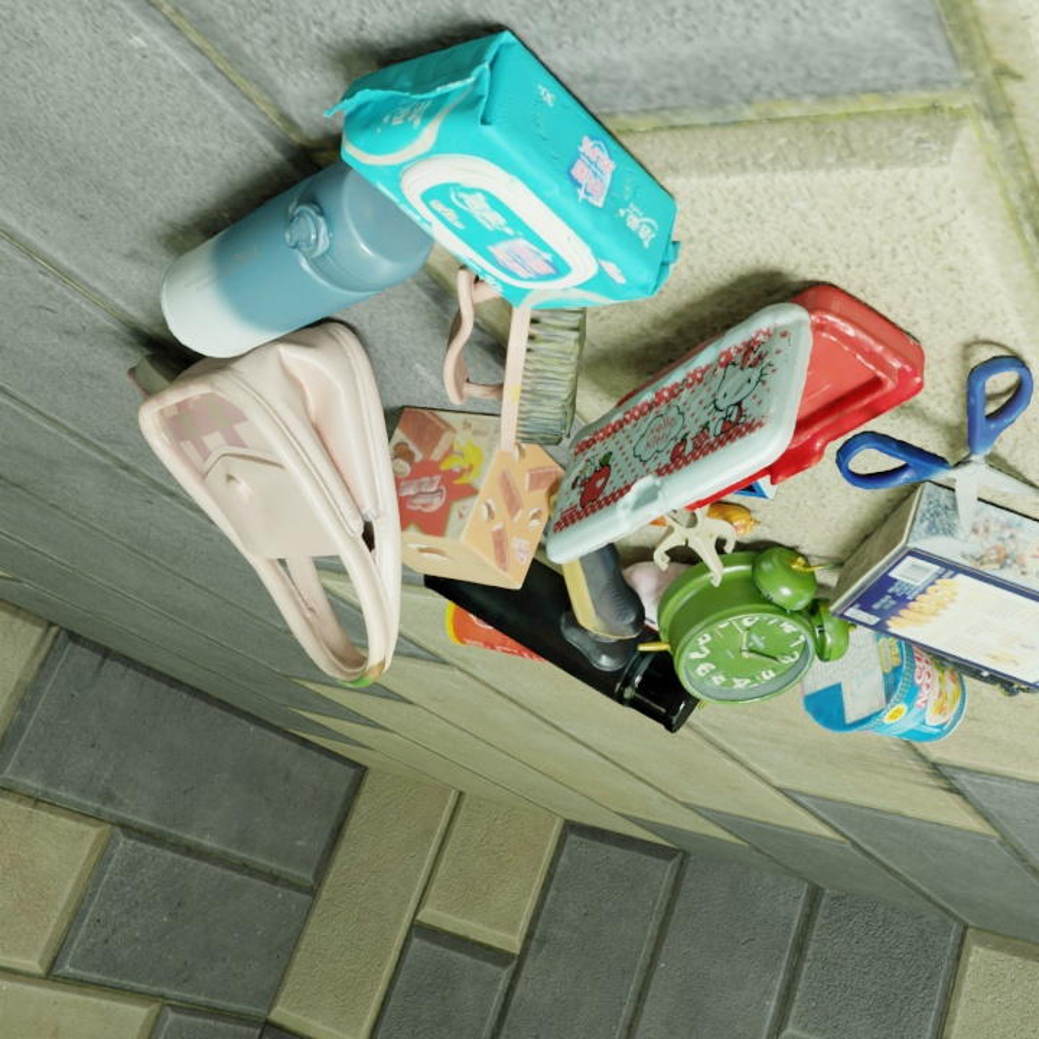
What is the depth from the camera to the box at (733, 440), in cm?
65.5
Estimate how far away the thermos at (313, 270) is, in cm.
67.5
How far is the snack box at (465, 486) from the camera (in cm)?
90.1
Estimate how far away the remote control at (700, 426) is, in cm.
76.7
